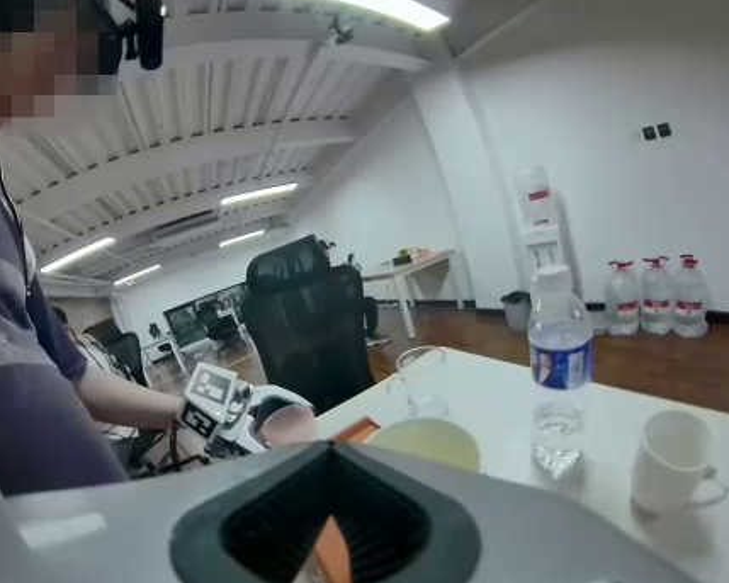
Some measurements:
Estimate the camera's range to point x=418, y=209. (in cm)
328.0 centimetres

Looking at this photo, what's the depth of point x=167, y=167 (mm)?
2260 millimetres

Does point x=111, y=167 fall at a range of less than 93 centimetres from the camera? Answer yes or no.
no

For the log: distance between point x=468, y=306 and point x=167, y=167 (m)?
3.954 metres

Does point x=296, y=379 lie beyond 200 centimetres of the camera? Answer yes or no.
no

